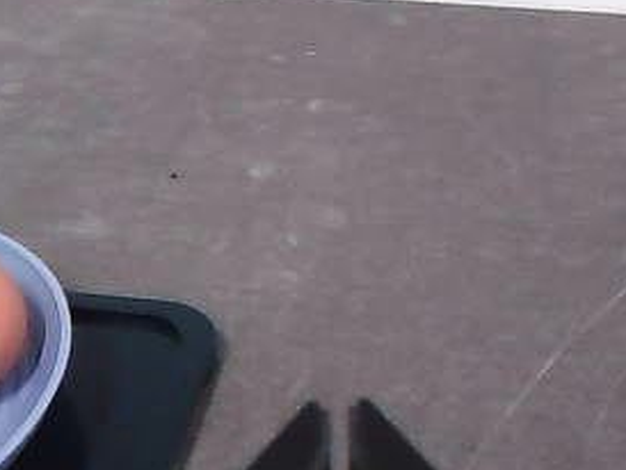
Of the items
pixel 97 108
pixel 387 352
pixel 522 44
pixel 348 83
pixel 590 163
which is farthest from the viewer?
pixel 522 44

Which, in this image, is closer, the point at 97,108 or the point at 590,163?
the point at 590,163

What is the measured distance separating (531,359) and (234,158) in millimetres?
191

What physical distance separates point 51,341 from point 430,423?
0.124 metres

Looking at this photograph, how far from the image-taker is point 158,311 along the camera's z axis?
37.3 centimetres

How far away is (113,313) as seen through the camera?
1.226 feet

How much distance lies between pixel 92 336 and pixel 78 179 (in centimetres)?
12.7

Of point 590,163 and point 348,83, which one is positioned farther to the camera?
point 348,83

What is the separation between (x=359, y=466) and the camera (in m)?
0.106

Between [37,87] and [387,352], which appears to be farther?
[37,87]

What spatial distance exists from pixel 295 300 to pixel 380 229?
0.066 metres

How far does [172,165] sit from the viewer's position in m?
0.490

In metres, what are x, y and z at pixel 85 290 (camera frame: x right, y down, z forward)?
(-0.087, 0.021, 0.398)

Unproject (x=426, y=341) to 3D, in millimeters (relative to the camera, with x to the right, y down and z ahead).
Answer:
(41, 39, 376)

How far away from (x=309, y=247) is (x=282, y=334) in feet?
0.203

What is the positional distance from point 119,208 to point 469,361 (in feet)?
0.570

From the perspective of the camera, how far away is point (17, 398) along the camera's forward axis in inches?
12.72

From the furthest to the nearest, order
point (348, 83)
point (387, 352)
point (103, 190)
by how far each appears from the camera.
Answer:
point (348, 83)
point (103, 190)
point (387, 352)

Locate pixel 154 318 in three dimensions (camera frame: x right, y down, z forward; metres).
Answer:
(-0.057, 0.030, 0.371)

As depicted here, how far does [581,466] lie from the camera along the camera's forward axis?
32.3 centimetres

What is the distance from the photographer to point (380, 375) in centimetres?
35.9

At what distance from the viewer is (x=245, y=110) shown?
0.545 metres

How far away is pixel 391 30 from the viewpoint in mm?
662
